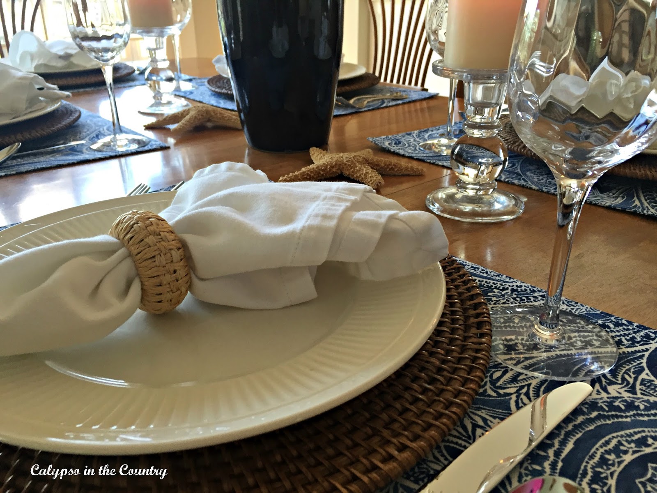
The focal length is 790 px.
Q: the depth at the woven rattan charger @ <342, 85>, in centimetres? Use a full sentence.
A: The distance from the camera to the woven rattan charger @ <342, 85> is 132.2 centimeters.
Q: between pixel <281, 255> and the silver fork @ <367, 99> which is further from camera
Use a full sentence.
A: For pixel <281, 255> versus the silver fork @ <367, 99>, the deeper object is the silver fork @ <367, 99>.
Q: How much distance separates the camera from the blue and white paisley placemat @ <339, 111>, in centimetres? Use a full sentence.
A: The camera sees the blue and white paisley placemat @ <339, 111> at a depth of 123.6 centimeters.
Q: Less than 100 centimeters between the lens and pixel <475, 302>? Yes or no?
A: yes
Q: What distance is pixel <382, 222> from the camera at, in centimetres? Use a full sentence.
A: The photo places pixel <382, 222> at a depth of 64.7 centimeters.
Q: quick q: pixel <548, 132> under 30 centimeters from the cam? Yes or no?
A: no
